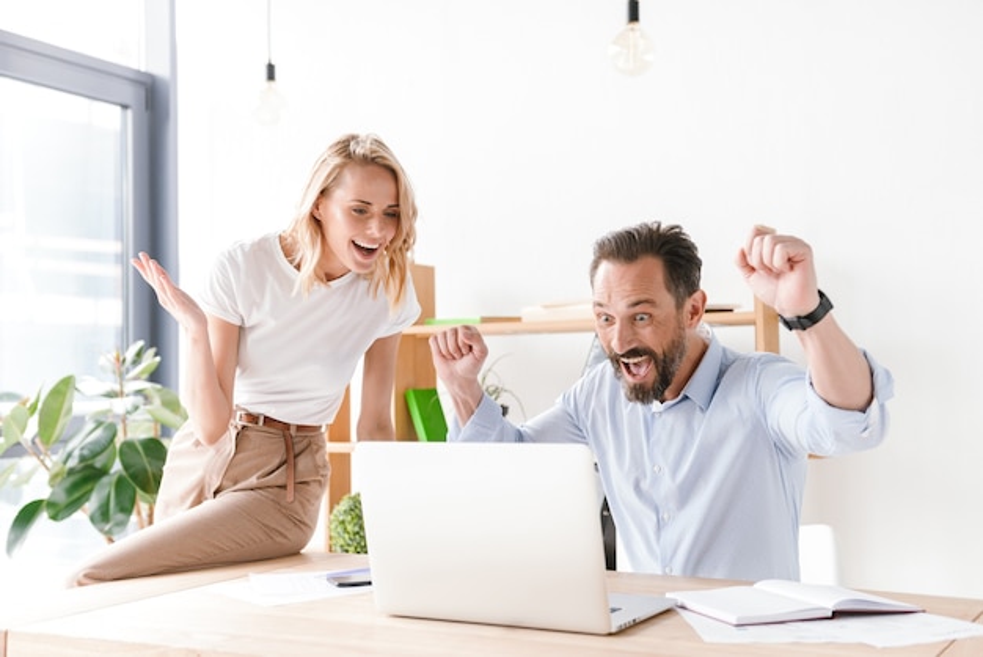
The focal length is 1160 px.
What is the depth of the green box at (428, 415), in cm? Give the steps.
Opposite edges: (419, 388), (434, 442)
True size ≈ 17.0 cm
Size in pixels = √((434 − 419)² + (442 − 388)²) = 56 px
Depth = focal length × true size / size in pixels = 1160 × 17.0 / 56 = 352.1 cm
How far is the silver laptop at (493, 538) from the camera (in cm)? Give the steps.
Opposite edges: (375, 603), (673, 603)
True size ≈ 36.9 cm
Size in pixels = 673 − 375 = 298 px
Depth = focal length × true size / size in pixels = 1160 × 36.9 / 298 = 143.6 cm
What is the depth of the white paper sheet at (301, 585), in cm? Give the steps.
Opposite edges: (213, 590), (370, 581)
True size ≈ 24.3 cm
Size in pixels = √((370 − 213)² + (590 − 581)²) = 157 px
Depth = focal length × true size / size in pixels = 1160 × 24.3 / 157 = 179.5 cm
